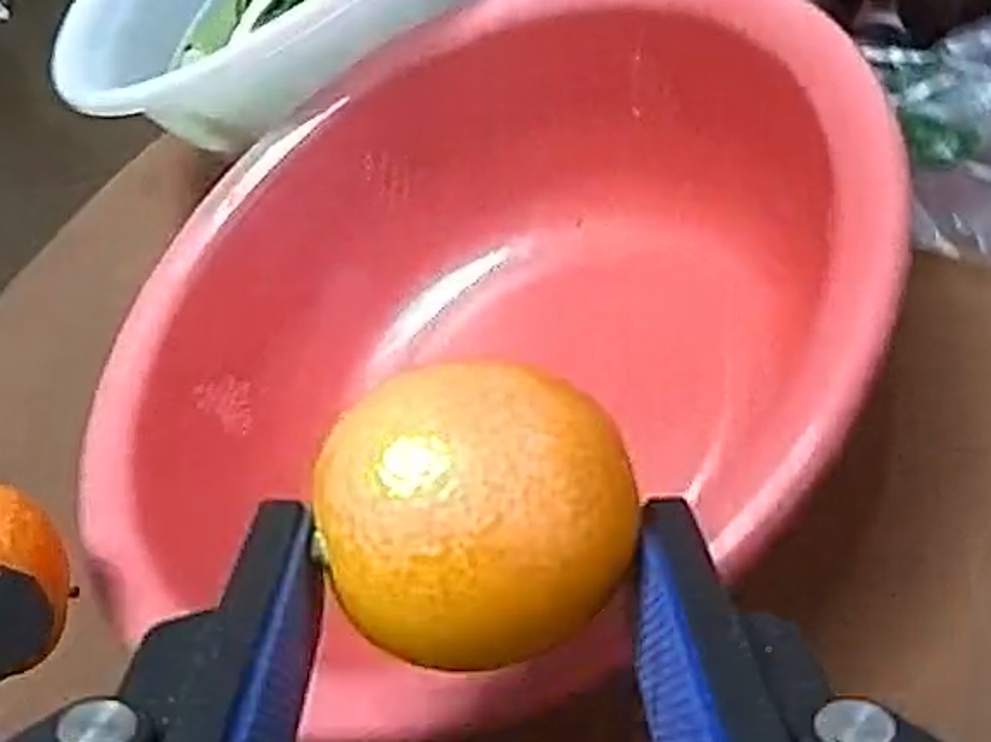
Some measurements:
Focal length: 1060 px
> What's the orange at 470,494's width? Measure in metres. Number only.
0.03
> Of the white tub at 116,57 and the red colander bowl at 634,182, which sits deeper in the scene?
white tub
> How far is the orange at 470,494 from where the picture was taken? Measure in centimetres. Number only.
10
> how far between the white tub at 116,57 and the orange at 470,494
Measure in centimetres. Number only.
32
